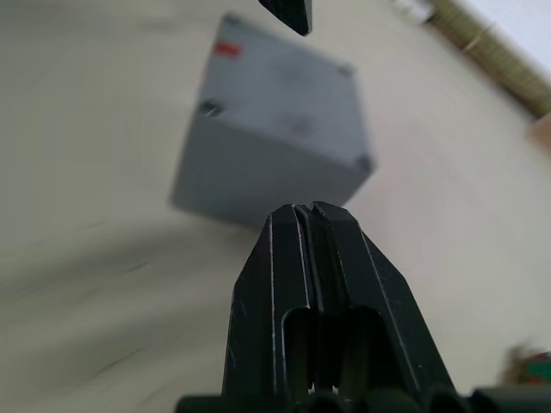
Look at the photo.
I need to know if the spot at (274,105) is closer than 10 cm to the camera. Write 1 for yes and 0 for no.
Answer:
0
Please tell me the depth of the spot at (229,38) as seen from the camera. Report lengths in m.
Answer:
The depth is 0.158 m.
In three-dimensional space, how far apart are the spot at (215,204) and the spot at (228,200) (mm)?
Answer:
Best guess: 7 mm.
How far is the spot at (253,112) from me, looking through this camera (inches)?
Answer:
5.1 in, roughly.
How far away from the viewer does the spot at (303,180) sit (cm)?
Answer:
The spot at (303,180) sits about 14.2 cm away.
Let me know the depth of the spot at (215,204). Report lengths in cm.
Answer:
15.3 cm.
